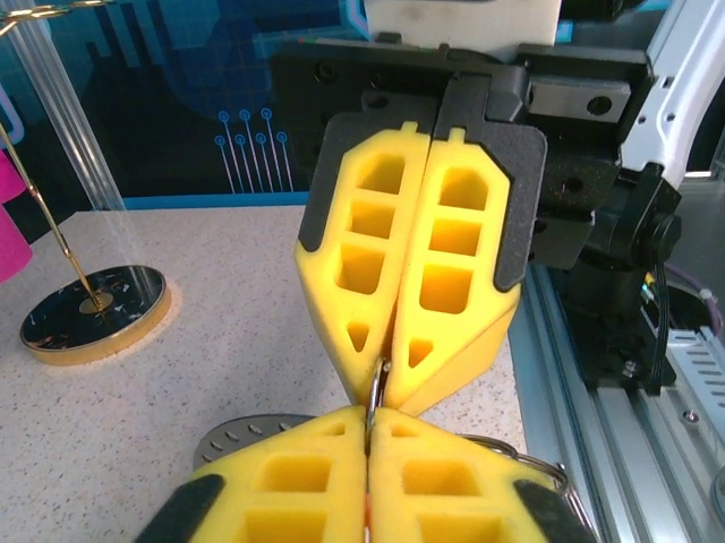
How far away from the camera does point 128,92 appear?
71.6 cm

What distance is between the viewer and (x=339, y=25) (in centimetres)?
61.1

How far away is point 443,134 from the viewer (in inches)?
4.08

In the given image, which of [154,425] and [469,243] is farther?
[154,425]

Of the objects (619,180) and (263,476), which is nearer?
(263,476)

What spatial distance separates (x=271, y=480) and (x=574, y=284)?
40.4cm

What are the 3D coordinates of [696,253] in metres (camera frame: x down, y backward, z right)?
(-0.019, -0.493, 0.377)

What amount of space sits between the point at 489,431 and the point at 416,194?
0.289 meters

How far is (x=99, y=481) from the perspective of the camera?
33.7cm

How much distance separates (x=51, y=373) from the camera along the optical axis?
0.441 m

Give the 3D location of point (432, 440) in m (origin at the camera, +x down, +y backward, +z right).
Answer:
(0.029, -0.074, 0.012)

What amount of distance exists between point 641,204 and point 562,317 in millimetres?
144

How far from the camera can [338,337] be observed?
0.093 metres

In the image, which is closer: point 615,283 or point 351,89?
point 351,89

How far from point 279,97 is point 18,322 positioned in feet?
1.834

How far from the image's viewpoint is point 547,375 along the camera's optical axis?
0.379m

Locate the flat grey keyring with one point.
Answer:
[241, 433]

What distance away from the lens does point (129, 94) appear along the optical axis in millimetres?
719
